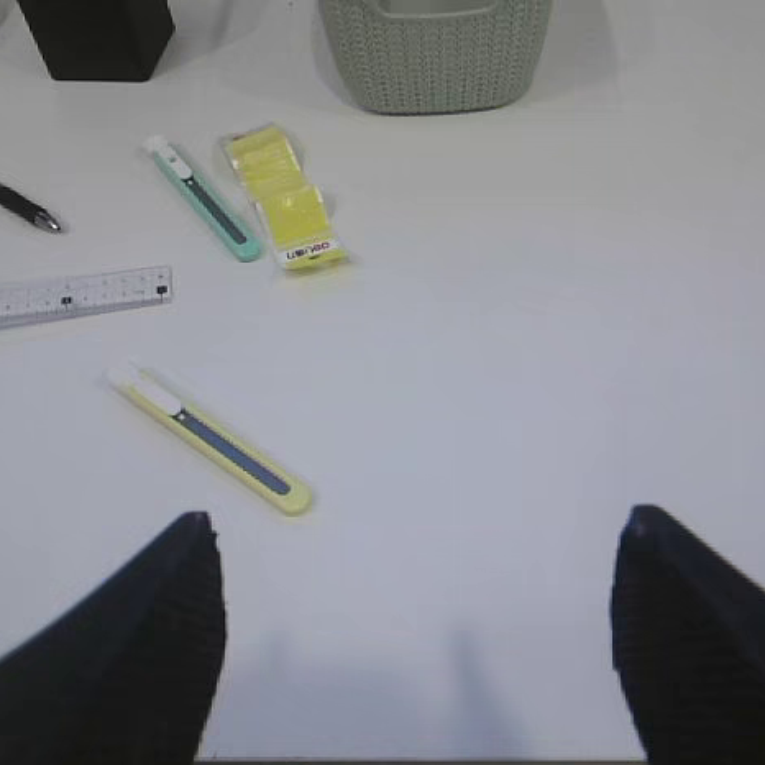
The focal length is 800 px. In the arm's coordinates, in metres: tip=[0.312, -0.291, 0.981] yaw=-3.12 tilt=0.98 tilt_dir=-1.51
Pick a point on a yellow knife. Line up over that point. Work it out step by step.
Yellow knife: at (212, 442)
Where the gripper would land: (435, 729)
Error right in the image ~ -0.101 m
Error up in the image ~ 0.126 m
Image right, in the arm's axes = (cos(yaw), sin(yaw)) = (cos(-3.12), sin(-3.12)) = (-1.000, -0.022)
Image up, in the arm's axes = (-sin(yaw), cos(yaw)) = (0.022, -1.000)
Move = error right * image right + error up * image up = -0.101 * (-1.000, -0.022) + 0.126 * (0.022, -1.000) = (0.104, -0.124) m
Goal = tip + move = (0.312, -0.291) + (0.104, -0.124) = (0.416, -0.415) m
Distance to move = sqrt(0.104**2 + (-0.124)**2) = 0.162 m
Lined up before moving (within 0.02 m)? 0.162 >= 0.02, so no
